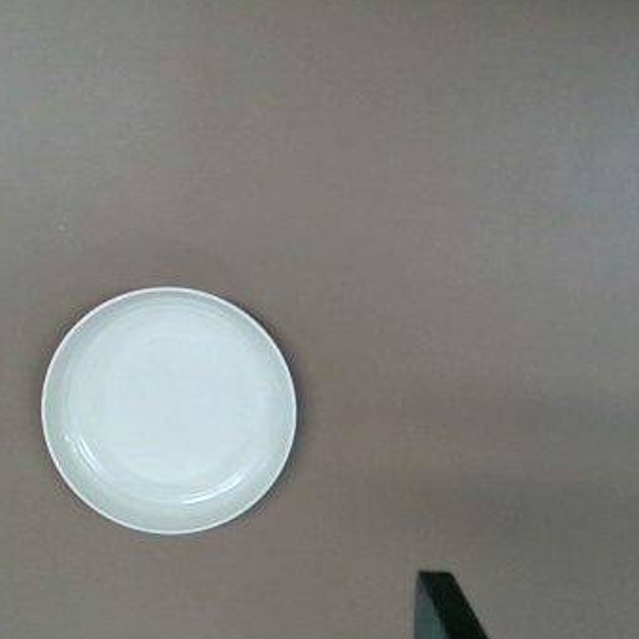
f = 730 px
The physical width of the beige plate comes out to 20.0 cm.
